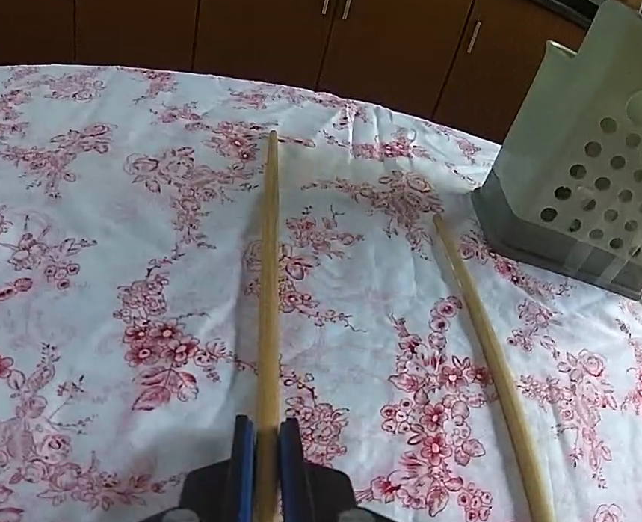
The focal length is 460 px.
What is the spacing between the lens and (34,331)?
12.7 centimetres

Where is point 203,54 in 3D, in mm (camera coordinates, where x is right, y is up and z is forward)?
(-326, 620, 1236)

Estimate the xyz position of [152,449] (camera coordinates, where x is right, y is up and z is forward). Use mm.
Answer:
(-46, -51, 113)

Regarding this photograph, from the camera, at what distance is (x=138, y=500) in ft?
0.33

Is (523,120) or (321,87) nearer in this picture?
(523,120)

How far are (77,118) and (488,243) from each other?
0.773 feet

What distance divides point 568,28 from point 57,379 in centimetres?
156.6

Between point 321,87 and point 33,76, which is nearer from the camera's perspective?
point 33,76

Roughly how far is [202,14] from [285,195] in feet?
3.93

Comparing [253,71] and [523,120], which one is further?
[253,71]

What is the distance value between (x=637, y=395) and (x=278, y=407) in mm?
182

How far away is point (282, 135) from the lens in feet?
0.84

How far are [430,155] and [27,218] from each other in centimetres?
23.6

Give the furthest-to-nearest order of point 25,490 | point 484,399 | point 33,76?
point 33,76
point 484,399
point 25,490

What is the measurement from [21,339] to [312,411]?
9.8 cm

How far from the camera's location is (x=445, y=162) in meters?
0.29

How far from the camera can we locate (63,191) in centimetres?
17.9

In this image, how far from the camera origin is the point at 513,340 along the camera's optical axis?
0.18 m

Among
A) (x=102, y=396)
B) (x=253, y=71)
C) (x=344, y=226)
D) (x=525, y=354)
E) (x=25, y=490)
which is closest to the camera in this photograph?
(x=25, y=490)

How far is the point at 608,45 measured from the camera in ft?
0.49

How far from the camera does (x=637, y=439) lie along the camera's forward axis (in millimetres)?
163

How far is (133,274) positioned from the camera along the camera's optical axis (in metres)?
0.16

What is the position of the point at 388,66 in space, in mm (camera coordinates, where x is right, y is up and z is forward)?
(212, 587, 1288)
